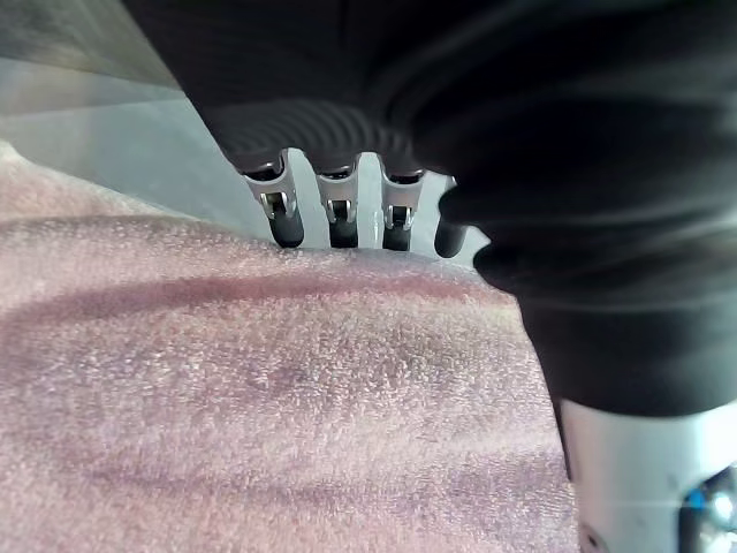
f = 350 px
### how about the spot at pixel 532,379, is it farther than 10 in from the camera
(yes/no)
no

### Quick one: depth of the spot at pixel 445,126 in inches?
From where the picture was taken, the spot at pixel 445,126 is about 2.6 in away.

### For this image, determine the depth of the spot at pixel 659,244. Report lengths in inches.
Seen from the camera, the spot at pixel 659,244 lies at a depth of 2.3 in.

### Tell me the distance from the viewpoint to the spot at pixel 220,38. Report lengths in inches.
In camera coordinates, the spot at pixel 220,38 has a depth of 2.6 in.

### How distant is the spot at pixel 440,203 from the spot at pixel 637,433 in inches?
The straight-line distance between the spot at pixel 637,433 and the spot at pixel 440,203 is 2.4 in.

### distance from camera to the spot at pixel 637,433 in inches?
Measured from the camera, the spot at pixel 637,433 is 2.7 in away.

